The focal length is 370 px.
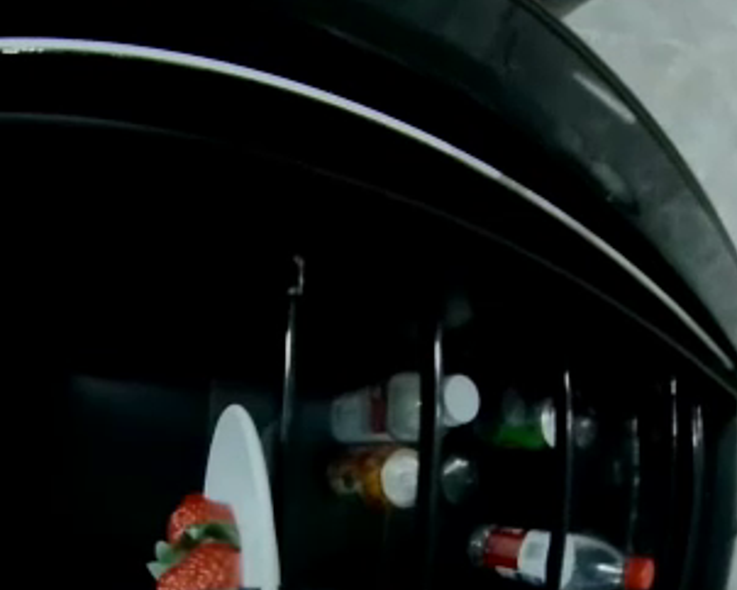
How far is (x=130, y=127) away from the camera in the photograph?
8.9 centimetres

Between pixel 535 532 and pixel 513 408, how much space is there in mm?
162

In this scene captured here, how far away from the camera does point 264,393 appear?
336mm

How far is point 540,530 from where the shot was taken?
1.334ft

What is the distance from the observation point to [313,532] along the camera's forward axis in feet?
1.102

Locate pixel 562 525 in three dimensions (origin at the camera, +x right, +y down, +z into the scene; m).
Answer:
(0.138, 0.142, 0.211)

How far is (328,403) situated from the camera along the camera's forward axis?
0.393 m

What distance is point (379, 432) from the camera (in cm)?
32.0

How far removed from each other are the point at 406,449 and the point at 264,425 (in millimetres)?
137

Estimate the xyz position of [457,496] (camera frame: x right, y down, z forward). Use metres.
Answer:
(0.106, 0.210, 0.366)

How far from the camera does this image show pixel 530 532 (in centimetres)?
37.9

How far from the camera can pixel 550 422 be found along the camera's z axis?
39.2 centimetres

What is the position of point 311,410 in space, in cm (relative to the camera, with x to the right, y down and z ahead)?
(-5.9, 12.3, 38.0)

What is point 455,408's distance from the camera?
0.283 m
